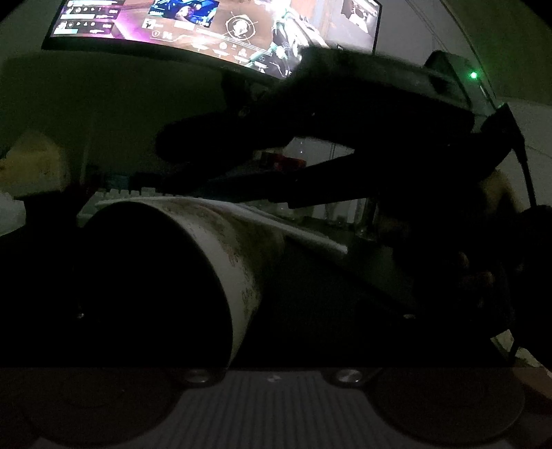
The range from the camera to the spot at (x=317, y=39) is 0.372 metres.
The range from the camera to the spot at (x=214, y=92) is 0.542 metres.
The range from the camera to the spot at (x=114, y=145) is 0.483 metres.
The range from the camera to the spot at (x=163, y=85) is 0.483 metres.
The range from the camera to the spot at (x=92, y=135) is 0.448 metres.
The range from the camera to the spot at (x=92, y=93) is 0.410 metres.
